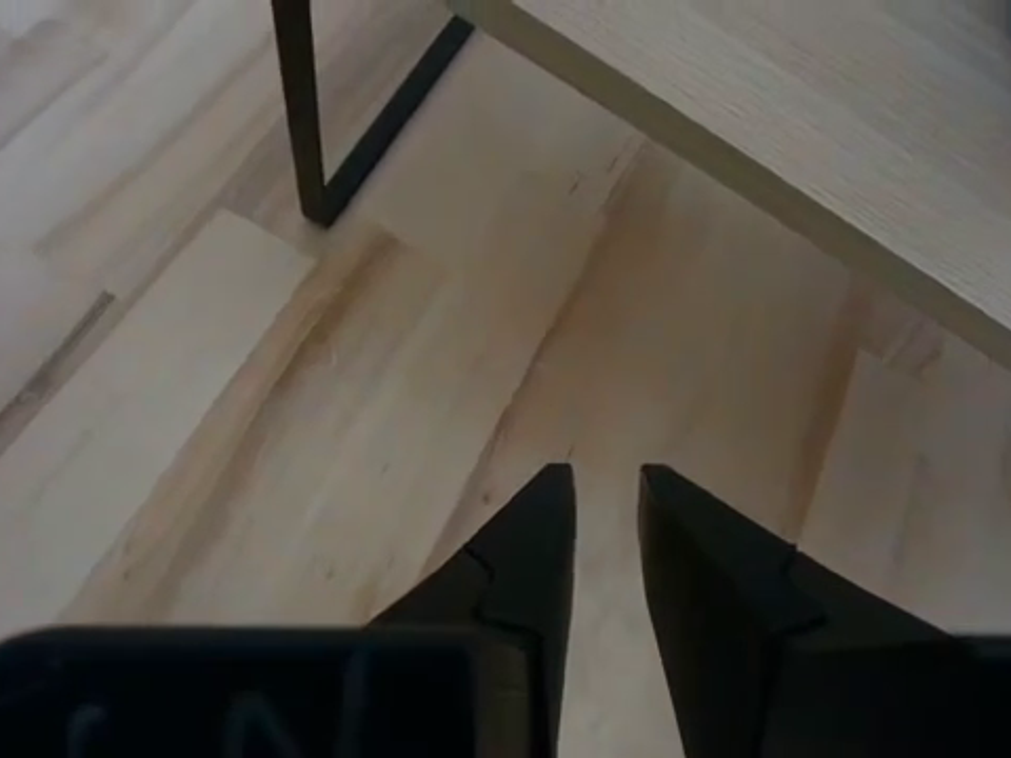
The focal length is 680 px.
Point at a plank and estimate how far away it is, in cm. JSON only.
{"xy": [43, 516], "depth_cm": 22.3}
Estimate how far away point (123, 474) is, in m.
0.233
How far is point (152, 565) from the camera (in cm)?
22.9
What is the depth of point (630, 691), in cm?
26.4
